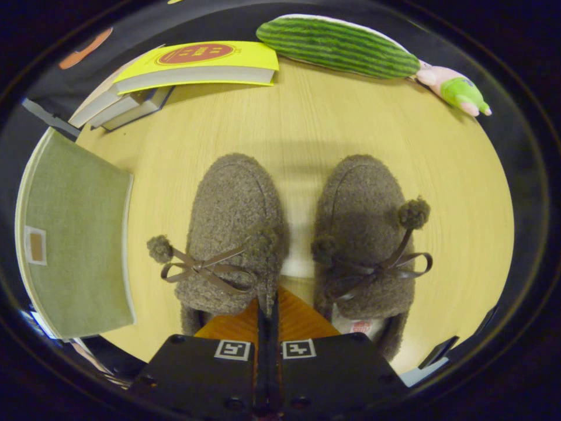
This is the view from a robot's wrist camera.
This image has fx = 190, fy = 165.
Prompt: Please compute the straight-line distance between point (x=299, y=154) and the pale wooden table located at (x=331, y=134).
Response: ~5.5 cm

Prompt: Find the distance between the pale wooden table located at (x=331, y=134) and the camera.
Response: ~22.3 cm

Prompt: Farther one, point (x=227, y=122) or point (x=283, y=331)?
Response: point (x=227, y=122)

